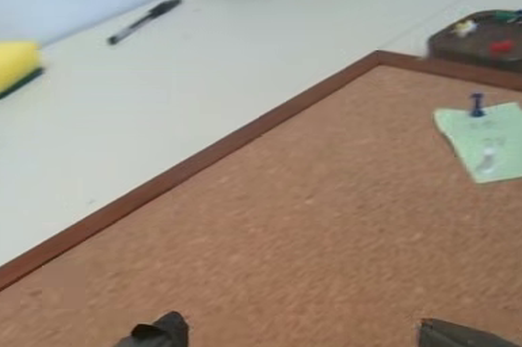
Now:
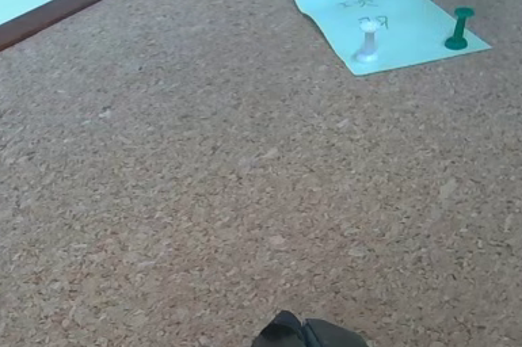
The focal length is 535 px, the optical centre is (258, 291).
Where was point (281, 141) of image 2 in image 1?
[424, 228]
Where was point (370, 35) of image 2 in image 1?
[490, 153]
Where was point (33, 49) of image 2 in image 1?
[254, 151]
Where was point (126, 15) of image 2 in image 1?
[316, 128]
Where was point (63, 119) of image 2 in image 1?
[282, 204]
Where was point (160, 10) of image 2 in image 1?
[339, 125]
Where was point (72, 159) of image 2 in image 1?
[292, 231]
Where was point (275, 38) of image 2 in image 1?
[422, 152]
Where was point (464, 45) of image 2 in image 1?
out of view
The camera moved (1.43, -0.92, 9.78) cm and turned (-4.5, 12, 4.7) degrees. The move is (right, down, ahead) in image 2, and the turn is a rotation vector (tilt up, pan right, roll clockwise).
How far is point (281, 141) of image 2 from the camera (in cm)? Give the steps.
Same point in image 1: (424, 228)
Lens distortion: small
With the camera's turn undone = (424, 228) rotated by (4.5, -12, -4.7) degrees = (301, 180)
Shift in y = 180 - 141 = 39 px
Pixels from centre = 180 - 291 = -111 px
Depth = (focal length * move down - pixels from centre * move ahead) / shift = (535 * (-0.92) - (-111) * 9.78) / 39 = (-492.2 - (-1085.58)) / 39 = 593.38 / 39 = 15.2 cm
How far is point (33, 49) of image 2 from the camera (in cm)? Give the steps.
Same point in image 1: (254, 151)
Lens distortion: small
With the camera's turn undone = (254, 151) rotated by (4.5, -12, -4.7) degrees = (125, 106)
Shift in x = 125 - 33 = 92 px
Pixels from centre = 125 - 258 = -133 px
Depth = (focal length * move right - pixels from centre * move ahead) / shift = (535 * 1.43 - (-133) * 9.78) / 92 = (765.05 - (-1300.74)) / 92 = 2065.79 / 92 = 22.5 cm
